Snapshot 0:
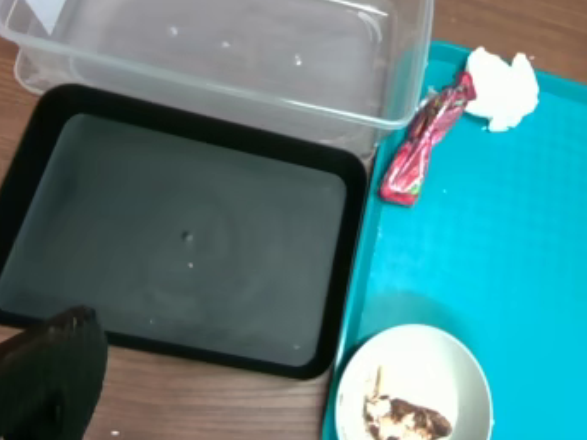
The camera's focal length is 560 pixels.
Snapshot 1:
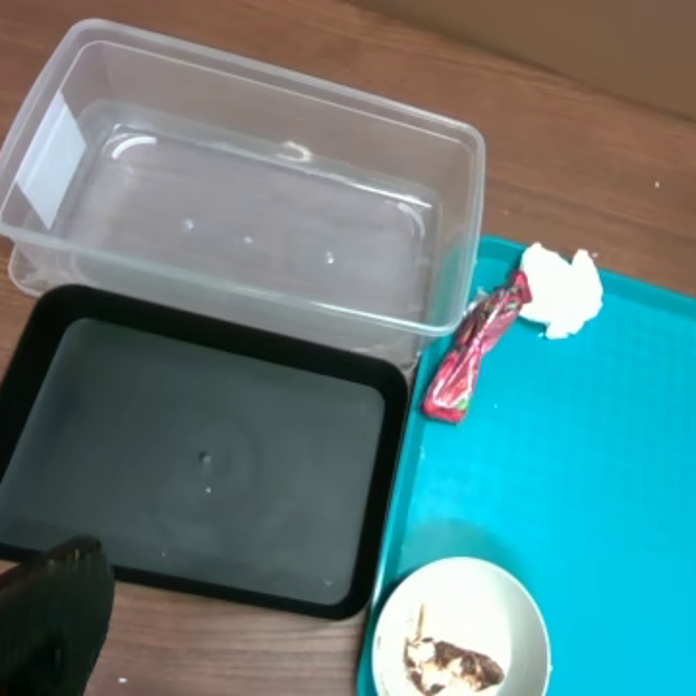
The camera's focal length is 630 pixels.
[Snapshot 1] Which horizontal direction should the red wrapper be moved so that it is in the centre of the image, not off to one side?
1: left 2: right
1
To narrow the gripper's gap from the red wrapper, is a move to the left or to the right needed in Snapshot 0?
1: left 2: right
2
